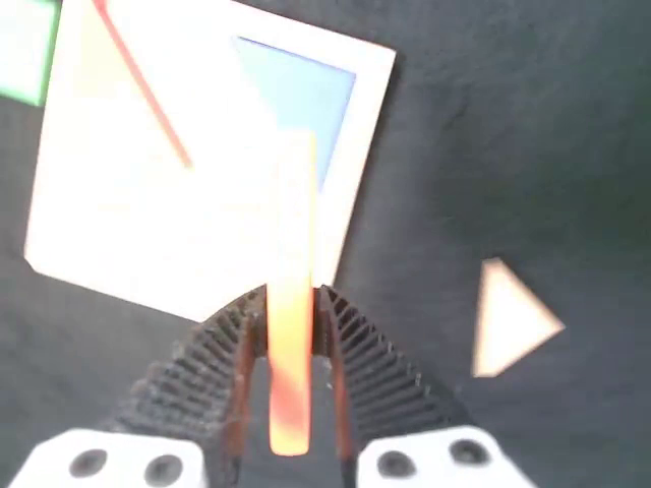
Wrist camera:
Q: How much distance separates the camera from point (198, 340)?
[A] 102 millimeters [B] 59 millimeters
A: [A] 102 millimeters
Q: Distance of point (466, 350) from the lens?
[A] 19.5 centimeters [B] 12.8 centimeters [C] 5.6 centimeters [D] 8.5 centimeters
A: [A] 19.5 centimeters
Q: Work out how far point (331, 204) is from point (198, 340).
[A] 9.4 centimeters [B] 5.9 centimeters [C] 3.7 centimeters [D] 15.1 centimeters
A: [A] 9.4 centimeters
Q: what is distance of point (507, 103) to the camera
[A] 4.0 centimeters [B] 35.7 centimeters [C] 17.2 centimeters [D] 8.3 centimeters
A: [C] 17.2 centimeters
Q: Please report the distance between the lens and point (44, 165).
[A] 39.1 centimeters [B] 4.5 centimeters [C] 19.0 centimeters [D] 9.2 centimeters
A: [C] 19.0 centimeters
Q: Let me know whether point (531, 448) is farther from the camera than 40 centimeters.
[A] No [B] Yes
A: [A] No
